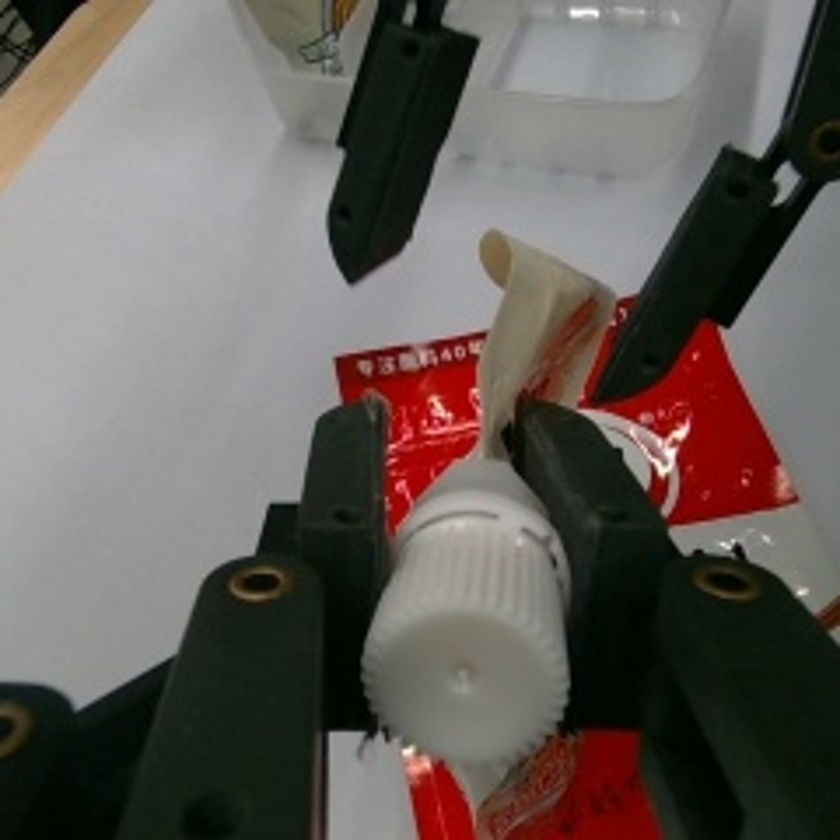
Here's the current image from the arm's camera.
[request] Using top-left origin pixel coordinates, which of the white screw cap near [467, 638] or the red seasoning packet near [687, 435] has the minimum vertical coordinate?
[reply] the red seasoning packet
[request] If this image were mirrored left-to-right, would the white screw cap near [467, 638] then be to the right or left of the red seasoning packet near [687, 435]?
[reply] right
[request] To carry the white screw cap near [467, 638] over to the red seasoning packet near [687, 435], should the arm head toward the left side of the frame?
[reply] no
